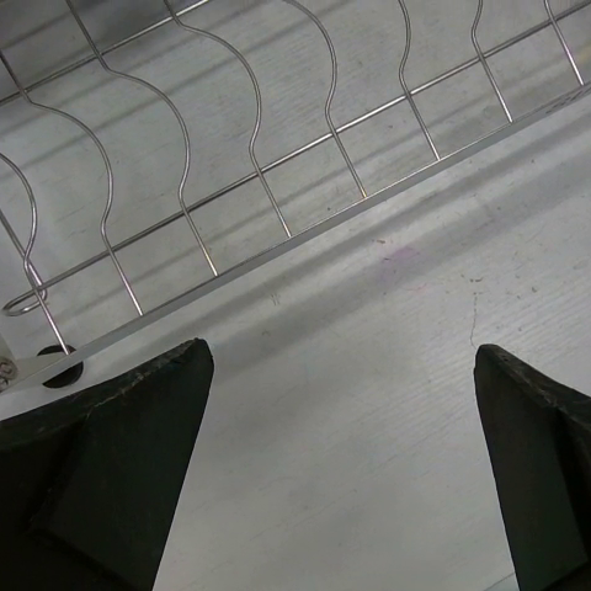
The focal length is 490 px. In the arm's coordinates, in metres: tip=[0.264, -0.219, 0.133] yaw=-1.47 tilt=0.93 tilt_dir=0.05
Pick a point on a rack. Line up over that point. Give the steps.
Rack: at (223, 222)
Where the gripper would land: (336, 339)
Gap right in the image ≈ -0.062 m
Gap up in the image ≈ 0.064 m
Image right, in the arm's axes = (cos(yaw), sin(yaw)) = (cos(-1.47), sin(-1.47)) = (0.101, -0.995)
Image up, in the arm's axes = (-sin(yaw), cos(yaw)) = (0.995, 0.101)
Move = gap right * image right + gap up * image up = -0.062 * (0.101, -0.995) + 0.064 * (0.995, 0.101) = (0.057, 0.068) m
Target = tip + move = (0.264, -0.219) + (0.057, 0.068) = (0.321, -0.151) m
Length of the move = sqrt(0.057^2 + 0.068^2) = 0.089 m
Lined up already (within 0.02 m)? 0.089 >= 0.02, so no
